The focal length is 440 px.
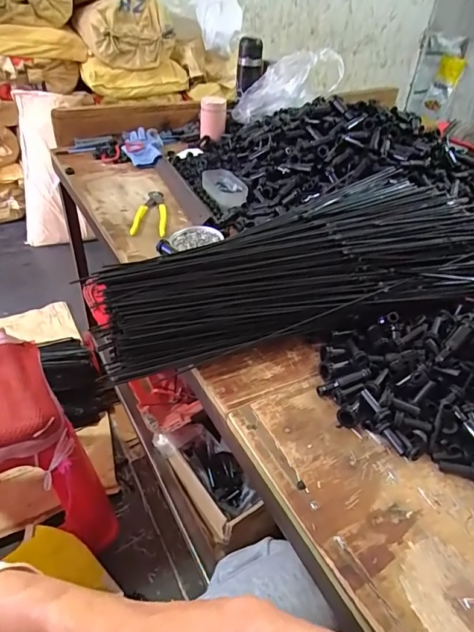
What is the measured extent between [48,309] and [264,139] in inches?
44.17

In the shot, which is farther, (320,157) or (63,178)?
(63,178)

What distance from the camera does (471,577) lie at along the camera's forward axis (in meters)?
0.371

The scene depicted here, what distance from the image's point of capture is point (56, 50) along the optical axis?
1.868m

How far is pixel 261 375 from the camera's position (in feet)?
1.759

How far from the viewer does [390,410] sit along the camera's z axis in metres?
0.469

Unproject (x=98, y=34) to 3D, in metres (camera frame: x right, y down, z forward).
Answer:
(-0.536, -1.092, 1.711)

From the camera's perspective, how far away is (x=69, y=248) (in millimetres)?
1970

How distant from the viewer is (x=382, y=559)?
378 mm

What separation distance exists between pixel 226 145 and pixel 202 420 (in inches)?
26.17

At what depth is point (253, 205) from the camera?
33.10 inches

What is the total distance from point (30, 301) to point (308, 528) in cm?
154.5

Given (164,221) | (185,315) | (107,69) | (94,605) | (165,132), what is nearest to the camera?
(94,605)

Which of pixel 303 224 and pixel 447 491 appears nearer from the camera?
pixel 447 491

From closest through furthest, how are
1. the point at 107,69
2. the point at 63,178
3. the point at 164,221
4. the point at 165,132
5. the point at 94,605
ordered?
the point at 94,605 → the point at 164,221 → the point at 63,178 → the point at 165,132 → the point at 107,69

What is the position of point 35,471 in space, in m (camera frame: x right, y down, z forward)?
(-0.548, 0.423, 1.204)

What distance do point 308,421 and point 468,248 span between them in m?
0.339

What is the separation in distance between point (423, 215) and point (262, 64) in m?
0.705

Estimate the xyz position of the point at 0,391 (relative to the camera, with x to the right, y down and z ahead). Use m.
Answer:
(-0.434, 0.139, 0.810)

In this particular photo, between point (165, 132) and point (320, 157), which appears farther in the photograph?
point (165, 132)

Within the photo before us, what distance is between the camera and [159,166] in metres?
0.998

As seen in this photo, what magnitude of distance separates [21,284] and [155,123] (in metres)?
0.952

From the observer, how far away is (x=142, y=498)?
1159 millimetres
